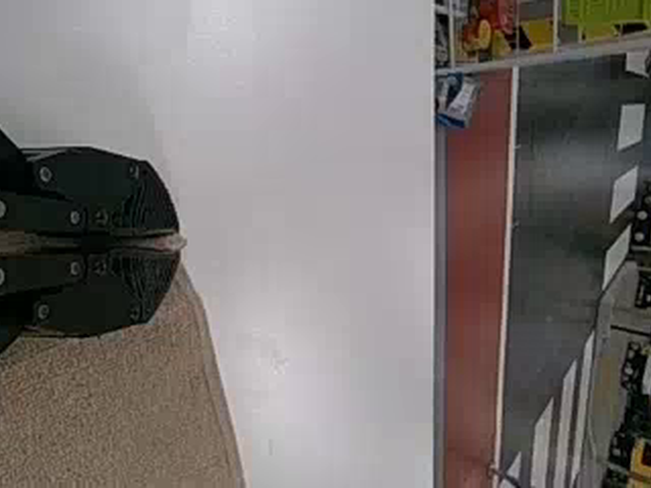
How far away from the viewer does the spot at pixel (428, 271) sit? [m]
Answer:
0.412 m
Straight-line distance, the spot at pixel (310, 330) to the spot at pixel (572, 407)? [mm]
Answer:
6052 mm
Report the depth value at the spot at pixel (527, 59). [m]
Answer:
1.132 m
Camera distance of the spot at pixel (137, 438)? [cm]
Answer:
20.9 cm
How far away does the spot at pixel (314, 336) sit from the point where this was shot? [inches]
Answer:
12.0 in
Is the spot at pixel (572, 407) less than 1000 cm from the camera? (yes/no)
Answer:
yes
